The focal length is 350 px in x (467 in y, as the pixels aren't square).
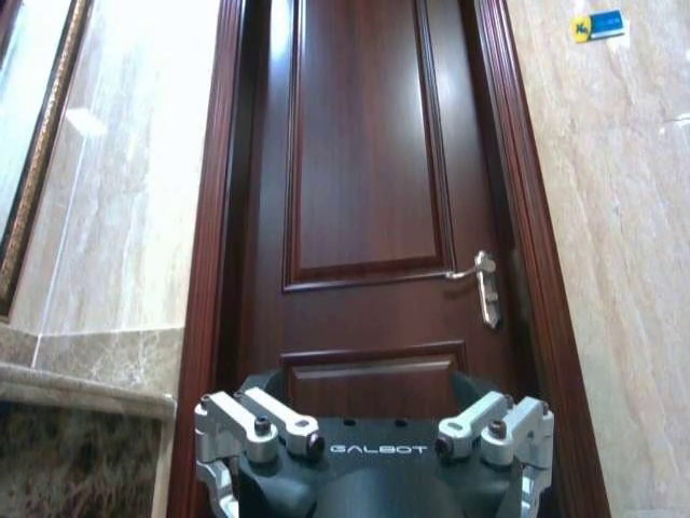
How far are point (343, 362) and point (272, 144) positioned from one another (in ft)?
1.810

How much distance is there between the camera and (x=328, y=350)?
887mm

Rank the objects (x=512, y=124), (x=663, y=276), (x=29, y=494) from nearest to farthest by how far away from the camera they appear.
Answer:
(x=29, y=494), (x=663, y=276), (x=512, y=124)

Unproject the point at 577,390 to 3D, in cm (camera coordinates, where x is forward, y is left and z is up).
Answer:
(67.5, -43.8, -18.2)

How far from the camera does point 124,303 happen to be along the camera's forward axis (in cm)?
87.7

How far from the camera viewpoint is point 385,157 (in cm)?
101.4

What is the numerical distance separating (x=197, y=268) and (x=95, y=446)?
356 mm

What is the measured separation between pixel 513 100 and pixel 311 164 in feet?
1.829

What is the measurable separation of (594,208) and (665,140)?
207mm

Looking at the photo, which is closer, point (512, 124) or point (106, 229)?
point (512, 124)

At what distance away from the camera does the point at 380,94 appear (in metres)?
1.075

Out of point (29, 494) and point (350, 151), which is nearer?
point (29, 494)

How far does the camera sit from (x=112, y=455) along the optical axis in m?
0.622

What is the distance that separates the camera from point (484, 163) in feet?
3.135

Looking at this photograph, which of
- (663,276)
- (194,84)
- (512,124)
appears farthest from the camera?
(194,84)

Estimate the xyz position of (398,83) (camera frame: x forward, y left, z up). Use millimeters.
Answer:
(1077, -147, 415)

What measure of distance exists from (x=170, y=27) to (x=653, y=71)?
137.8 centimetres

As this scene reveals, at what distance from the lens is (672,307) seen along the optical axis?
0.701 m

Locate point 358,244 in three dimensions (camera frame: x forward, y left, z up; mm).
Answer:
(951, -22, 40)

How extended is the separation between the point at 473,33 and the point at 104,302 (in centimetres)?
114.1

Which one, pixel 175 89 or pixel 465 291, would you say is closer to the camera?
pixel 465 291

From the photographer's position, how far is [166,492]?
72.4 centimetres

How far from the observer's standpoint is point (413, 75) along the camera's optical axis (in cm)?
107.6
